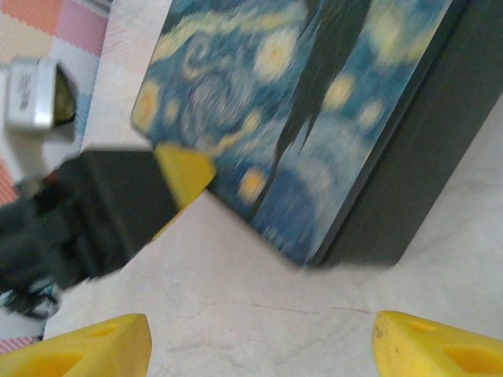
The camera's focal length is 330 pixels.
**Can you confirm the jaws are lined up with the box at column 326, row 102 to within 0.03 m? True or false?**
False

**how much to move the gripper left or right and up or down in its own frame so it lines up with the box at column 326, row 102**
0.031 m right, then 0.048 m up

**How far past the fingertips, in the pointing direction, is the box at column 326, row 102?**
0.088 m

